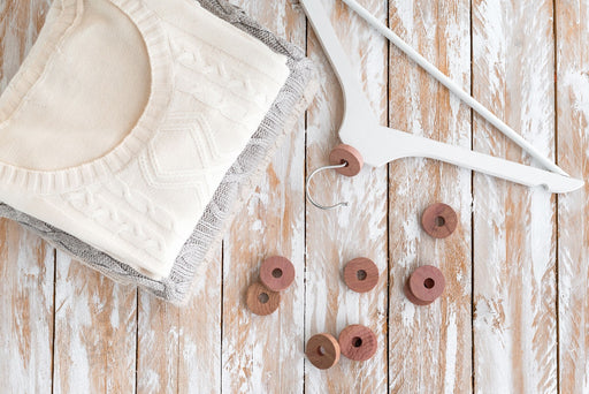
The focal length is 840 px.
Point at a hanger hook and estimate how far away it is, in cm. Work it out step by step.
Location: (308, 183)
Endpoints: (319, 207), (329, 166)
Size in pixels = sqrt((329 - 319)^2 + (207 - 166)^2) = 42 px
Real size ≈ 3.9 cm
Depth = focal length * real size / size in pixels = 840 * 3.9 / 42 = 78.0 cm
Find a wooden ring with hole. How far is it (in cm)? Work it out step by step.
Location: (425, 285)
Endpoints: (408, 298), (441, 271)
Size in pixels = sqrt((441 - 408)^2 + (298 - 271)^2) = 43 px
Real size ≈ 3.9 cm
Depth = focal length * real size / size in pixels = 840 * 3.9 / 43 = 76.2 cm
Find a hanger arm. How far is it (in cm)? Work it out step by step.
Location: (457, 156)
Endpoints: (346, 135), (583, 183)
Size in pixels = sqrt((583 - 346)^2 + (183 - 135)^2) = 242 px
Real size ≈ 22.1 cm
Depth = focal length * real size / size in pixels = 840 * 22.1 / 242 = 76.7 cm
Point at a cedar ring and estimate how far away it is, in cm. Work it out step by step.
Location: (358, 342)
Endpoints: (339, 333), (375, 351)
Size in pixels = sqrt((375 - 339)^2 + (351 - 333)^2) = 40 px
Real size ≈ 3.7 cm
Depth = focal length * real size / size in pixels = 840 * 3.7 / 40 = 77.7 cm
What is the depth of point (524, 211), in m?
0.79
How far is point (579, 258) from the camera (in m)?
0.79
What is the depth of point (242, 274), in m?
0.79
